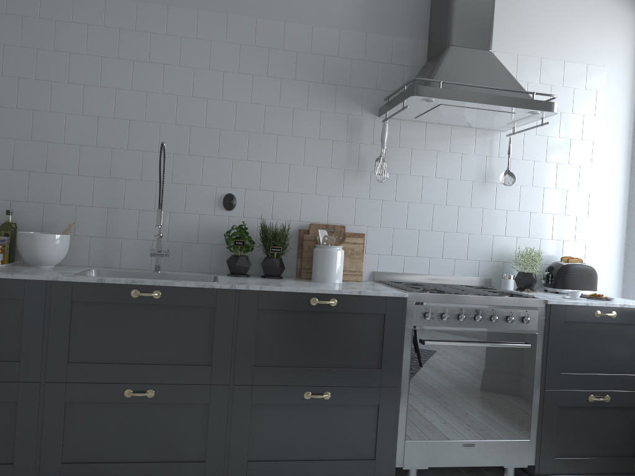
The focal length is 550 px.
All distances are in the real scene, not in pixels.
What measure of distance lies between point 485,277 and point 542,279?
1.32 ft

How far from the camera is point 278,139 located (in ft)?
10.6

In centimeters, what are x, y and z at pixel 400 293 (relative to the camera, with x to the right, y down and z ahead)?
(42, 28, 275)

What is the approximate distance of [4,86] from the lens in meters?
2.96

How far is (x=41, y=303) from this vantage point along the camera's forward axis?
8.00ft

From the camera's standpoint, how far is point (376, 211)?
11.0 feet

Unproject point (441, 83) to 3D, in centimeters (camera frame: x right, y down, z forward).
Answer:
(66, -82, 293)

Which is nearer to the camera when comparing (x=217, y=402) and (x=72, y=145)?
(x=217, y=402)

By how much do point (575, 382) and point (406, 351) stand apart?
0.97 meters

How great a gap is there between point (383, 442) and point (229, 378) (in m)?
0.84

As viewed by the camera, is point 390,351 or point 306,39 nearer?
point 390,351

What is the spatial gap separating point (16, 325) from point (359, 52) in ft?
7.75

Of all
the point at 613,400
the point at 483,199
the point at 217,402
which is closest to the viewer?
the point at 217,402

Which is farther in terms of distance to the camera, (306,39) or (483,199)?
(483,199)

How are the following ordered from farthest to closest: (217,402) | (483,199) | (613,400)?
(483,199)
(613,400)
(217,402)

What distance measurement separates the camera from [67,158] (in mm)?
3025

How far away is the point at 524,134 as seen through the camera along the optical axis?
139 inches

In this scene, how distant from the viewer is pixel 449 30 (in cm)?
310

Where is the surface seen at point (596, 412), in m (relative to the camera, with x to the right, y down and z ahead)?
(1.52, 0.95, 2.99)

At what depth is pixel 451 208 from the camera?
3.45 m

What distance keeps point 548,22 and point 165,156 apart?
2570 millimetres

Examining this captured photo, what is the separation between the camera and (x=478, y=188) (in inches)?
137

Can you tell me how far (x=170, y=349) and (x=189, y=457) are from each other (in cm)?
52
